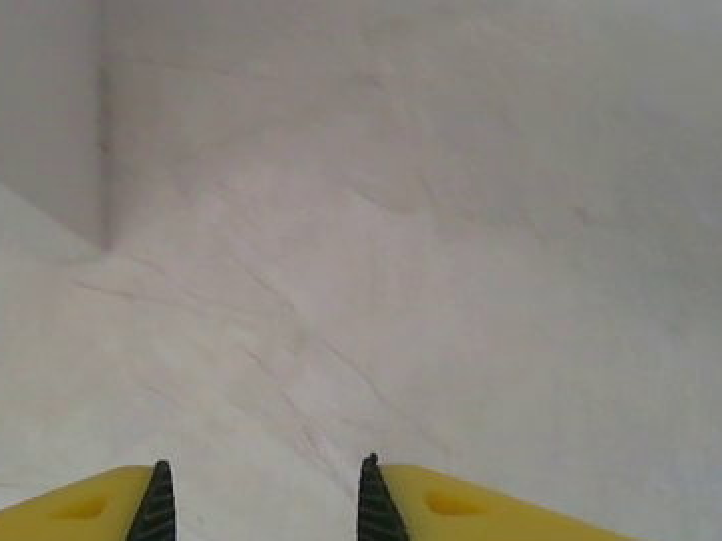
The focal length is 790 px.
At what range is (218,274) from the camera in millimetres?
309

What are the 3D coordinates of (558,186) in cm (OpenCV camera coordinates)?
(7.2, -3.2, 30.3)

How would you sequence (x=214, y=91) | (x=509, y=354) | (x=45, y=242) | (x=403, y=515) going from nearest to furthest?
(x=403, y=515) → (x=45, y=242) → (x=509, y=354) → (x=214, y=91)

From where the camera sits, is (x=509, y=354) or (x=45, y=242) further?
(x=509, y=354)

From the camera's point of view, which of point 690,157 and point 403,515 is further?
point 690,157

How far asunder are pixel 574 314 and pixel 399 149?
8.8cm

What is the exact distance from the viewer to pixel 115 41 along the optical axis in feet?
1.078

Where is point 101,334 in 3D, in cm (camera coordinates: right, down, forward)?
(-10.4, 2.6, 30.9)

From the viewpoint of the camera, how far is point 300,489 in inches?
11.58

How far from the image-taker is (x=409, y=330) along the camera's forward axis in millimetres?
300

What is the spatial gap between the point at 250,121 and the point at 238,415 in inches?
4.60

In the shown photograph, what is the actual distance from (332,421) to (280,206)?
85mm

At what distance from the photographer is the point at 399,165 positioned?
309mm

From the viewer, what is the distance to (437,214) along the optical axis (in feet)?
1.002

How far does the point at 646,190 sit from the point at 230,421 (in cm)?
17.5

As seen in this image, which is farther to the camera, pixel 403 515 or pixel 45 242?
pixel 45 242

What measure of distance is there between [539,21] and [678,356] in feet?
0.441

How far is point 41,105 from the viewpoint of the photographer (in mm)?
241

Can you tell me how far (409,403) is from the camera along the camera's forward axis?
0.296 m

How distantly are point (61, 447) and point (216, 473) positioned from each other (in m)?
0.064

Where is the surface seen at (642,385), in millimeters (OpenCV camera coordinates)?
(96, 39, 290)

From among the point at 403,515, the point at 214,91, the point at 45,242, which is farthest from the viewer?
the point at 214,91

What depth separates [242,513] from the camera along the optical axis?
295mm
